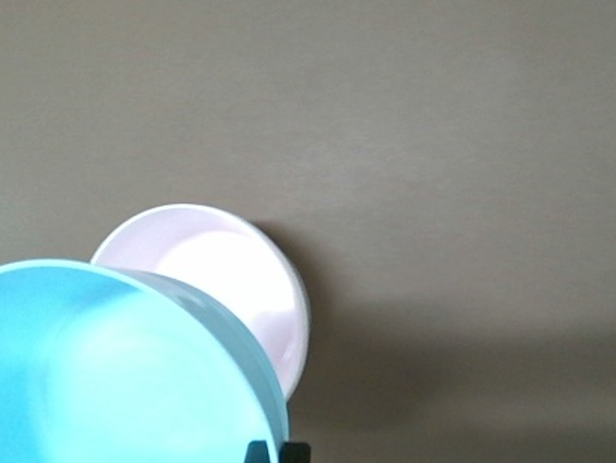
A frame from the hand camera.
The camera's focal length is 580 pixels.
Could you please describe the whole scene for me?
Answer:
A light blue bowl fills the lower left corner, with the dark tips of a gripper at its rim. Behind it, a pale pink bowl is partly hidden. The rest of the view is a plain grey-brown surface with soft shadows towards the lower right.
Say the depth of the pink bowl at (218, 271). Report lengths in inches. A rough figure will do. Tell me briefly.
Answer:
I'd say 13 inches.
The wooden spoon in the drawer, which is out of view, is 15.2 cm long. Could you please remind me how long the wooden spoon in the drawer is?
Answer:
15.2 cm
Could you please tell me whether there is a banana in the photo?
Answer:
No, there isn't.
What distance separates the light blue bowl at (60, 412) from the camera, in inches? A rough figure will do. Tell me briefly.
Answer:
8 inches, roughly.
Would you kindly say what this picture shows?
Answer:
It shows a light blue bowl held over a pale pink bowl, against a plain grey-brown surface.
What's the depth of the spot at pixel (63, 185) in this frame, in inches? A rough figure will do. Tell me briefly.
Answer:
Around 14 inches.
